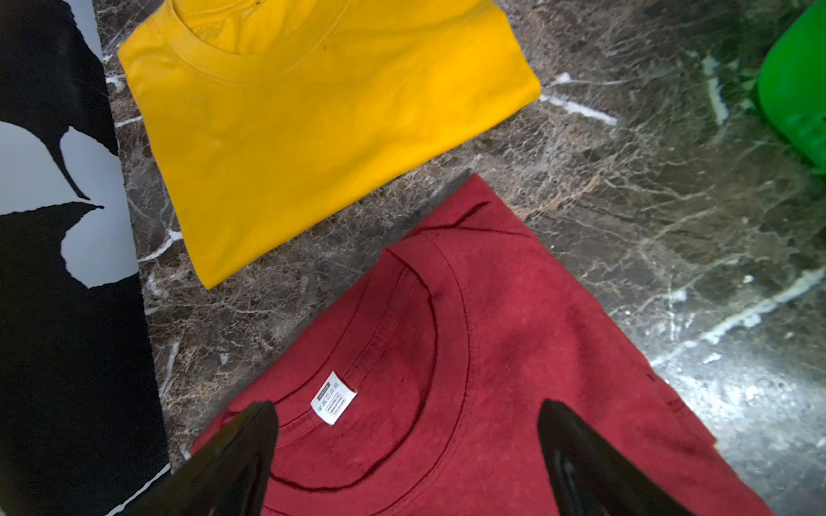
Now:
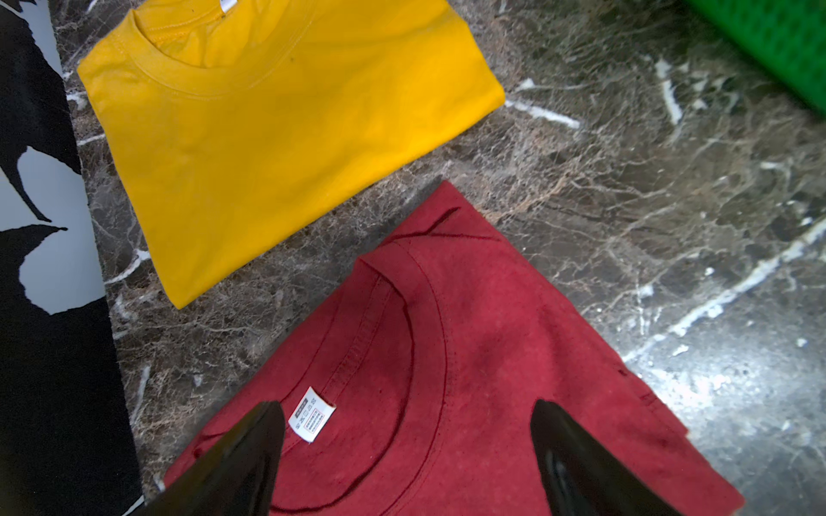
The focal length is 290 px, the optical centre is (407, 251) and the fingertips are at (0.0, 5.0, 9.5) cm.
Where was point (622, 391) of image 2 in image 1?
[649, 395]
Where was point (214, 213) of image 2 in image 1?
[244, 198]
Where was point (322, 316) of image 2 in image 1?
[346, 303]
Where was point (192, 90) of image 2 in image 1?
[227, 76]
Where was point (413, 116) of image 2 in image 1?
[445, 107]
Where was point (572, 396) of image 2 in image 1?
[597, 397]
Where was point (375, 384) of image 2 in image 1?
[397, 373]
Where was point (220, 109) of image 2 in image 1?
[253, 95]
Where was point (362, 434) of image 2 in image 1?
[383, 420]
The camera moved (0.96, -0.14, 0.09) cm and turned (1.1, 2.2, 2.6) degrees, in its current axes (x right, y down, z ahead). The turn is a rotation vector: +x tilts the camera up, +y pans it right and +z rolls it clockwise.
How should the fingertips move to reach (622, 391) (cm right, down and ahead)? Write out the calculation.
Same point in image 1: (649, 395)
Lens distortion: small
Corrected for the turn = (649, 395) rotated by (-1.1, -2.2, -2.6) degrees = (639, 387)
Parallax in x = 639 − 622 = 17 px
Pixels from centre = 639 − 407 = 232 px
Depth = (focal length × move right − pixels from centre × move ahead) ÷ parallax = (290 × 0.96 − 232 × 0.09) ÷ 17 = (278.4 − 20.88) ÷ 17 = 257.52 ÷ 17 = 15.1 cm
Right of the camera ≈ 11.2 cm
Down from the camera ≈ 6.8 cm
Offset = (right, down, depth) − fingertips = (11.2, 6.8, 15.1) − (0.0, 5.0, 9.5) = (11.2, 1.8, 5.6) cm
Would the fingertips close on that exact spot? no
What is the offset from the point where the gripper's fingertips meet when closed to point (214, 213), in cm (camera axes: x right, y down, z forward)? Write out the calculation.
Same point in image 1: (244, 198)
Lens distortion: small, but non-square pixels can throw off triangulation
Depth ≈ 20.0 cm
Right of the camera ≈ -13.4 cm
Down from the camera ≈ -2.5 cm
Offset = (right, down, depth) − fingertips = (-13.4, -2.5, 20.0) − (0.0, 5.0, 9.5) = (-13.4, -7.5, 10.5) cm
Would the fingertips close on that exact spot? no
